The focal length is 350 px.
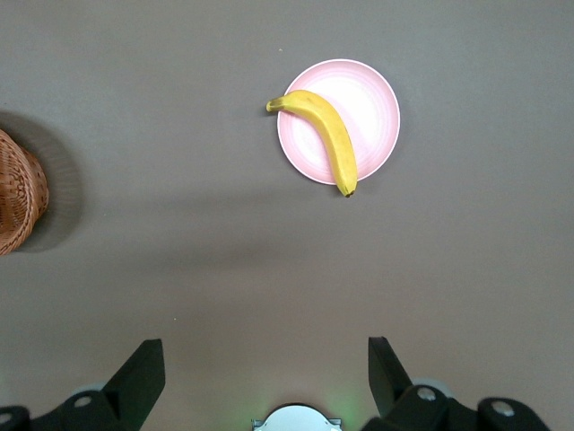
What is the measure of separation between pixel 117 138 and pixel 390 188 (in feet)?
1.582

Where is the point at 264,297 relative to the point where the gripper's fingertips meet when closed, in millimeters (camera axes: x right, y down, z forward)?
(-36, 92, 491)

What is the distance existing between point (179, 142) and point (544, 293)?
28.00 inches

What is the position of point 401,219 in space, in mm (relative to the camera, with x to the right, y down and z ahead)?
(198, 5, 612)

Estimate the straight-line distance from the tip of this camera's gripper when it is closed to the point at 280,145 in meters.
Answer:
0.465

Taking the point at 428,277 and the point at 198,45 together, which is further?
the point at 428,277

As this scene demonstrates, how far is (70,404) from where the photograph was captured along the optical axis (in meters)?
0.101

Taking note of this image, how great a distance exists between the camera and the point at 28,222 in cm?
55.7

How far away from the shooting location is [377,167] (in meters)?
0.571

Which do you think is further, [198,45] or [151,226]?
[151,226]

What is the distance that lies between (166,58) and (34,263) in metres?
0.459

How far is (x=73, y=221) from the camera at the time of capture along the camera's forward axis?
0.636 metres

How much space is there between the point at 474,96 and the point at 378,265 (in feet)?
1.067

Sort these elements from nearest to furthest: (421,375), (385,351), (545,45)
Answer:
(385,351) → (545,45) → (421,375)

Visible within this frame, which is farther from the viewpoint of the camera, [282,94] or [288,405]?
[288,405]

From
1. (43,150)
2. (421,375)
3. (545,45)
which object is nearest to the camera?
(545,45)

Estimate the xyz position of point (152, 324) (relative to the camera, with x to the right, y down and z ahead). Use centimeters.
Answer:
(-26.8, 21.1, 67.6)

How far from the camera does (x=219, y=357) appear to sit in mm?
686

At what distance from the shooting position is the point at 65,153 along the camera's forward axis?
608 millimetres

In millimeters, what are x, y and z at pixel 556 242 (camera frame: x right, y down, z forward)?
(474, 46, 610)

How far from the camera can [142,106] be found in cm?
58.6

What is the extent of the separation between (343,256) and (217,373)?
35.1cm

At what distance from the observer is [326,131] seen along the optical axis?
1.769 feet

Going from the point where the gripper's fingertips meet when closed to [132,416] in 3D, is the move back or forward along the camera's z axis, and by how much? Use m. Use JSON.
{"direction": "back", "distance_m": 0.045}

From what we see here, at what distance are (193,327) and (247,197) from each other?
0.281 m

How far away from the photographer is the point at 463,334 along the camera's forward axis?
65.5 cm

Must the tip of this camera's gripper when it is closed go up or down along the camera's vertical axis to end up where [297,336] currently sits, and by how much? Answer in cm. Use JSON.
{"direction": "down", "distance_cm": 17.0}
